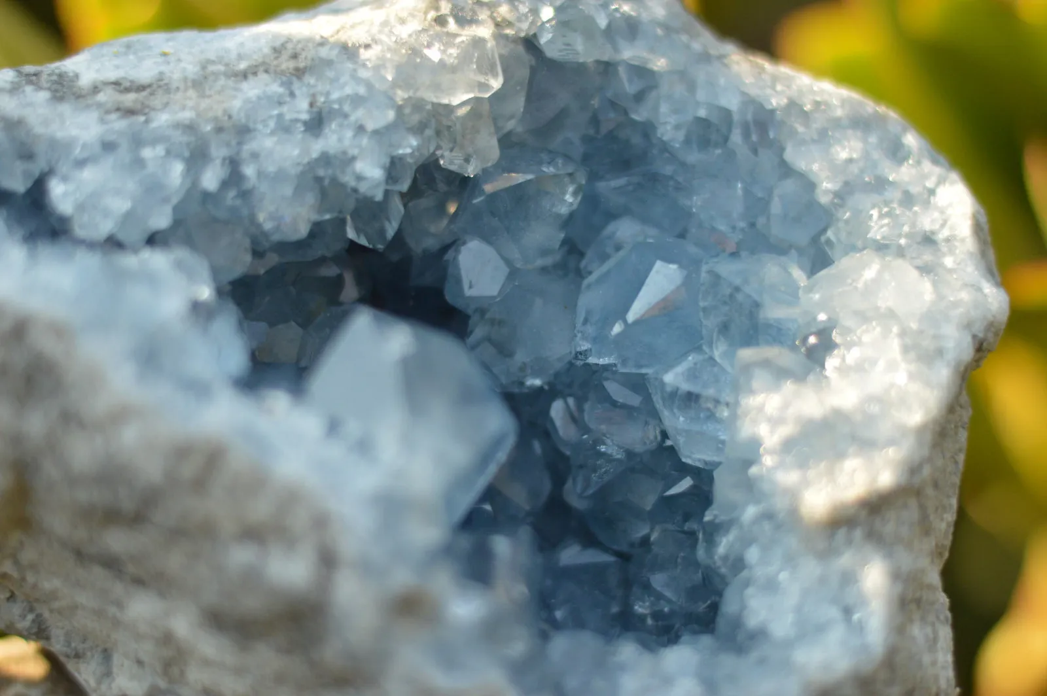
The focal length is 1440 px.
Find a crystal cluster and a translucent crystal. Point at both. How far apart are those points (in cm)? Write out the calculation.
Crystal cluster: pixel (570, 315), depth ≈ 15.9 cm
Translucent crystal: pixel (415, 403), depth ≈ 12.7 cm
Offset across the image ≈ 1.7 cm
Depth offset = 15.9 - 12.7 = 3.2 cm
Straight-line distance = √(offset across the image² + depth offset²) = √(1.7² + 3.2²) = 3.6 cm
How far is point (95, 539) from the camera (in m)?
0.136
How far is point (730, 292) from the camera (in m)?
0.156
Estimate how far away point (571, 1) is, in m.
0.164
